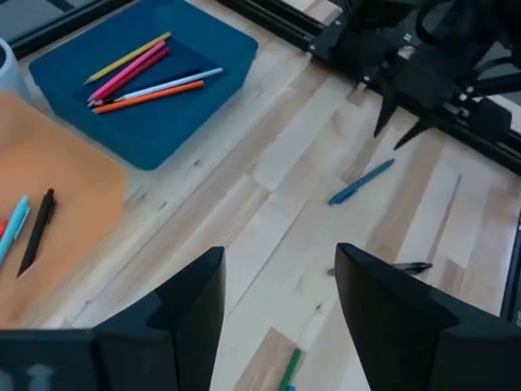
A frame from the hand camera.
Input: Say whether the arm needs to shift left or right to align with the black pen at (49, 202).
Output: left
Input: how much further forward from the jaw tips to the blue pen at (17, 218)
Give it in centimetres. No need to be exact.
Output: 25 cm
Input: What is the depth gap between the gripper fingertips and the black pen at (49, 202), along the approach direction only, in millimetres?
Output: 267 mm
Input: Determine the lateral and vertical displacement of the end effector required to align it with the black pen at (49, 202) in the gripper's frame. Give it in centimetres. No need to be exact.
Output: 23 cm left and 8 cm down
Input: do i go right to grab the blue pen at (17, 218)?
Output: no
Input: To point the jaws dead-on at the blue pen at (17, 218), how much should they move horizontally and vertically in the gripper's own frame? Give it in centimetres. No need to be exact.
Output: 26 cm left and 9 cm down
